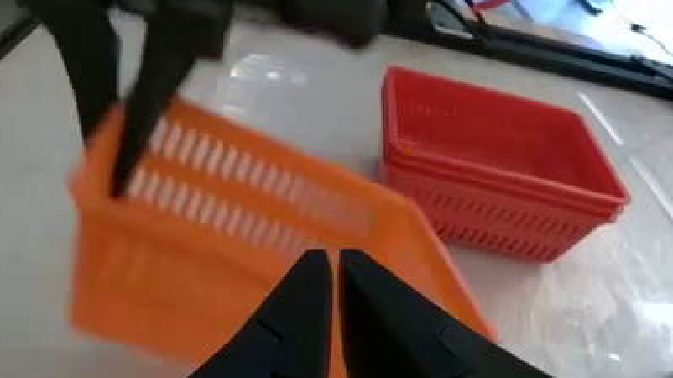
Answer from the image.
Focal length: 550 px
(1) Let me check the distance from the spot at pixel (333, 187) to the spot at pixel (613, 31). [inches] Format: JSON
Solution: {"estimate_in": 162.2}
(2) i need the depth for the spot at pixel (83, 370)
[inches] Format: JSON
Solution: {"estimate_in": 9.6}
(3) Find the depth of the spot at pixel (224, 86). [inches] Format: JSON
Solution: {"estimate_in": 18.8}
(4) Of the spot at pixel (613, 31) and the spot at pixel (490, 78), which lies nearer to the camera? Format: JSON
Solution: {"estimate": "spot at pixel (490, 78)"}
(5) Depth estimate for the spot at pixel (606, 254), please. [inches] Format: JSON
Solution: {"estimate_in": 16.8}
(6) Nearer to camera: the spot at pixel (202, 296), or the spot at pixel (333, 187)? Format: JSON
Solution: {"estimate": "spot at pixel (202, 296)"}
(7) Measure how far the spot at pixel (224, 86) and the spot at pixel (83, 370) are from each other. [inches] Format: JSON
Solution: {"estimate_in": 11.5}
